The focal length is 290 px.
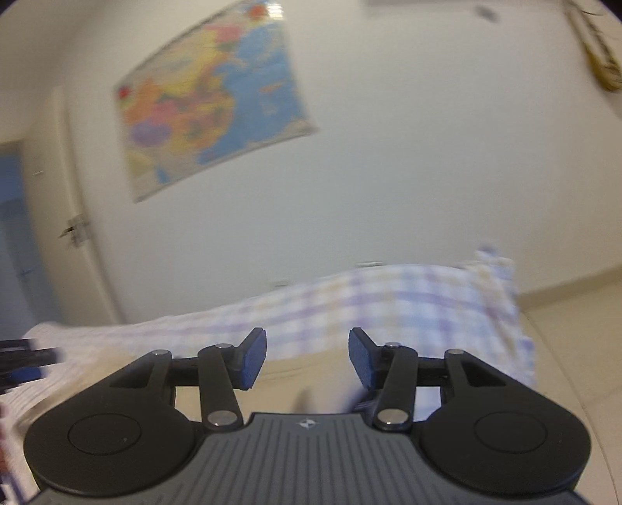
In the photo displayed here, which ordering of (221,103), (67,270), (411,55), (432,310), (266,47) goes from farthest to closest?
(67,270) > (221,103) > (266,47) > (411,55) > (432,310)

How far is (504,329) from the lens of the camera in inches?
11.73

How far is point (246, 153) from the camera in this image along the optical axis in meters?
1.088

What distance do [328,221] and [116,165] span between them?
47.35 inches

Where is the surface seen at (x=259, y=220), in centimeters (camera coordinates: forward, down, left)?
(116.8, -17.9, 19.3)

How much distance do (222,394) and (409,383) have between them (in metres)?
0.049

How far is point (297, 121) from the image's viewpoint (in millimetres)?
997

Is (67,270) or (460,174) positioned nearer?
(460,174)

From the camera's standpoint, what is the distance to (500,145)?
83.2 cm

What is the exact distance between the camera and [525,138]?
0.792 meters

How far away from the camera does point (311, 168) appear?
104.6 cm

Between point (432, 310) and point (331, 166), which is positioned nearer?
point (432, 310)

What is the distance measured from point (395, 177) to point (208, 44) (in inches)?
39.64

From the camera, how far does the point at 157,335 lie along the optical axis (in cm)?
44.1

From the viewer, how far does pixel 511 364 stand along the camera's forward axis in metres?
0.261

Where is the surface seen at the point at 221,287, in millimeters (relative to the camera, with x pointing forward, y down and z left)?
(1326, 110, 400)

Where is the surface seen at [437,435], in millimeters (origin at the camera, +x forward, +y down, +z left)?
(47, 35, -27)

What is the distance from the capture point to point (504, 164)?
33.56 inches

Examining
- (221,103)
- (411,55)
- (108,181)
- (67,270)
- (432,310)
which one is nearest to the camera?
(432,310)

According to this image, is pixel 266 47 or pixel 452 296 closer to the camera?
pixel 452 296

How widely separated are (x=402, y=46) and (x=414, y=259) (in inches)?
32.76

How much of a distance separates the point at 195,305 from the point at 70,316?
1347 millimetres

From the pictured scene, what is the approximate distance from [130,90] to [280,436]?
1.705 metres
